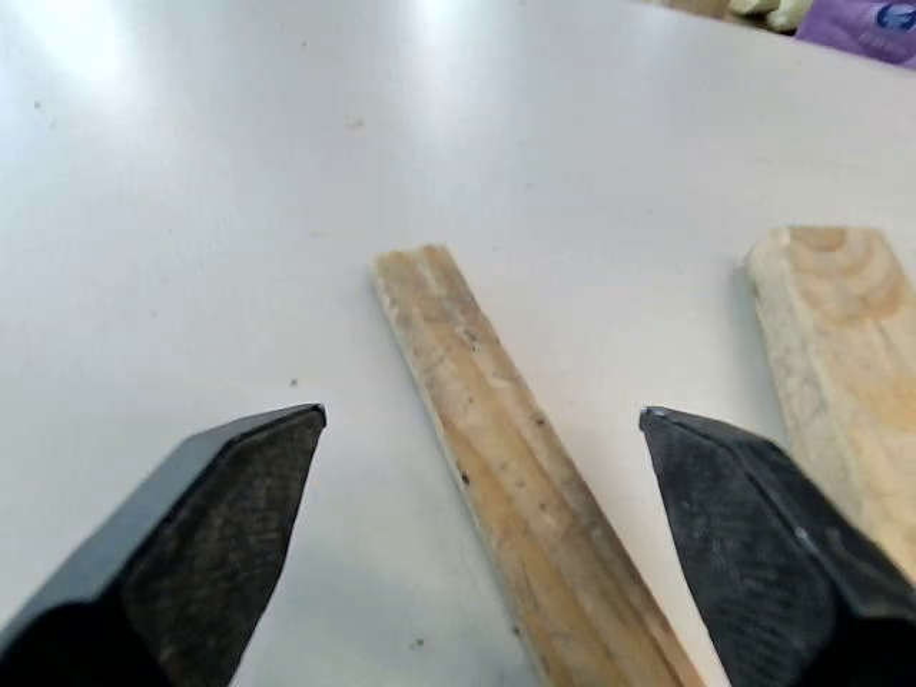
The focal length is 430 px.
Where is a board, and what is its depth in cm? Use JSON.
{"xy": [590, 621], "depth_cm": 8.9}
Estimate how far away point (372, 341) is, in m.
0.136
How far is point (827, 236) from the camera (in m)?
0.155
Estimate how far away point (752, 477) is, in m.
0.062
